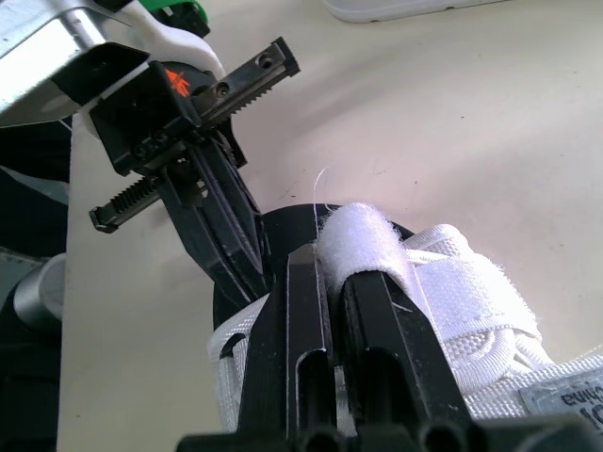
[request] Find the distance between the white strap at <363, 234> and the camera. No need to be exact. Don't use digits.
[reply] eight centimetres
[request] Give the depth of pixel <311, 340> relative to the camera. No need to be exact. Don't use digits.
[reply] six centimetres
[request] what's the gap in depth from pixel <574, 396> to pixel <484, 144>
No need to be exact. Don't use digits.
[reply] nine centimetres
